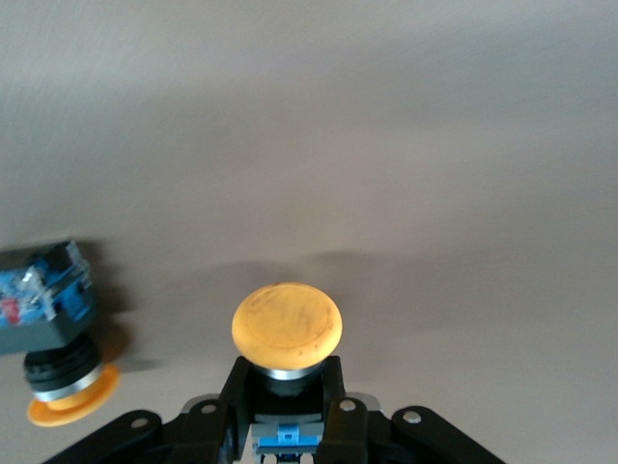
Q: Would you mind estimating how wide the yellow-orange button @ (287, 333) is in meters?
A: approx. 0.040 m
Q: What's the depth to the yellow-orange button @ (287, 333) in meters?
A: approx. 0.133 m
